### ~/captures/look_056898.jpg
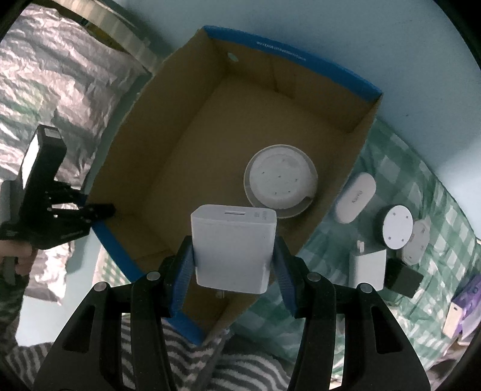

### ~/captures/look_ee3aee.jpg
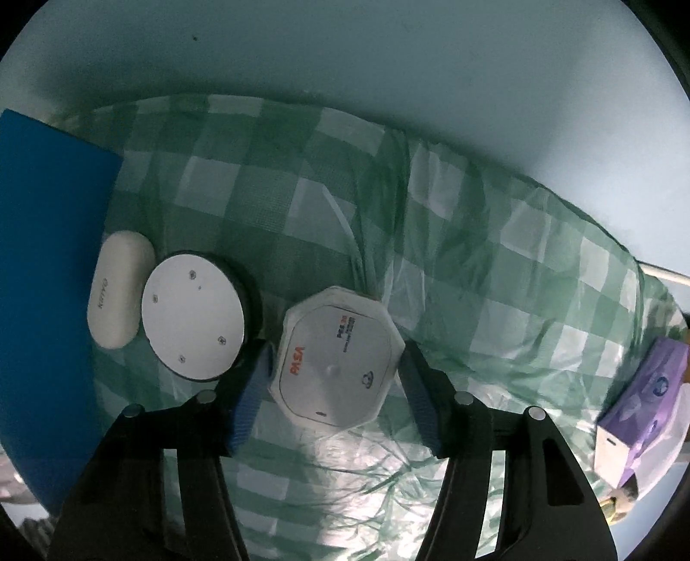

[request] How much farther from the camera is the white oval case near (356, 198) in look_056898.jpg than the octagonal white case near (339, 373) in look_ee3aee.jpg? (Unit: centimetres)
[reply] 7.9
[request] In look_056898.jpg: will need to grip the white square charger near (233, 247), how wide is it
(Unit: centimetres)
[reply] 4.8
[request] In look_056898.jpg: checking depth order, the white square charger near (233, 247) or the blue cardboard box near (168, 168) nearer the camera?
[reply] white square charger
